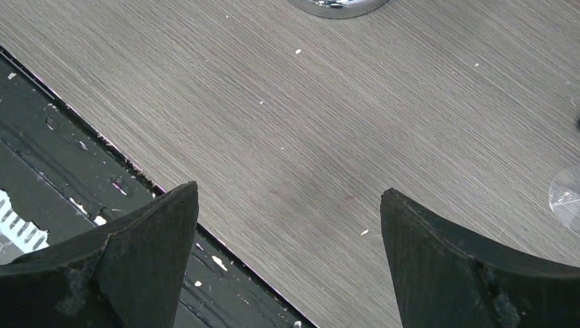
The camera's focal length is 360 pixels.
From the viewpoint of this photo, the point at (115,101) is 36.3 centimetres away.
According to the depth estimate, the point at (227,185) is 35.3 centimetres from the camera.
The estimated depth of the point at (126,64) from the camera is 36.5 centimetres.
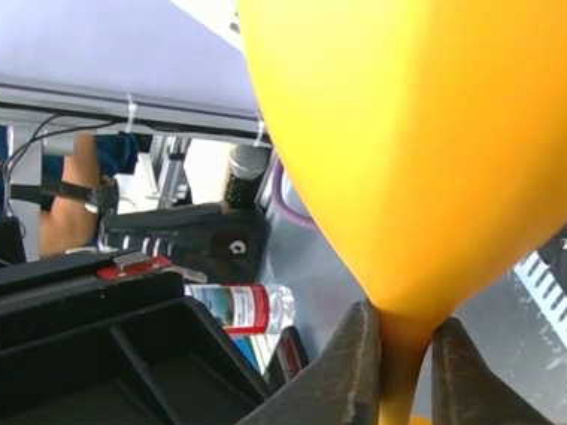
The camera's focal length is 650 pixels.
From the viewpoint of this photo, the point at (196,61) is 76.9 centimetres away.
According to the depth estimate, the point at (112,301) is 18.7 centimetres from the camera.
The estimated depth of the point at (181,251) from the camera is 88.7 centimetres.
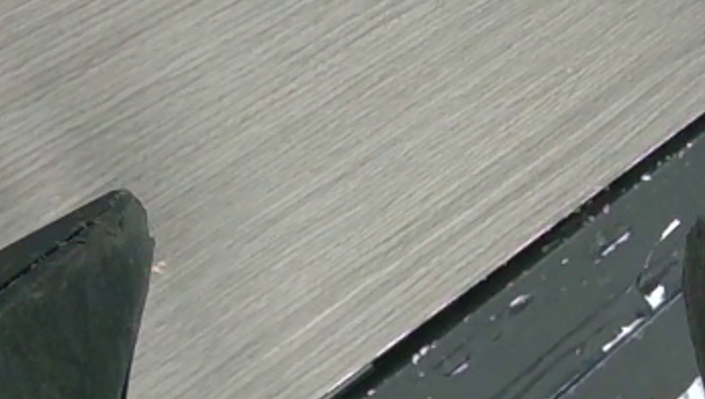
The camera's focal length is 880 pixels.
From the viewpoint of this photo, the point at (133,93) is 33.9 centimetres away.
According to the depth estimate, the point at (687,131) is 43.4 centimetres from the camera.
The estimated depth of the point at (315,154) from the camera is 36.6 centimetres.
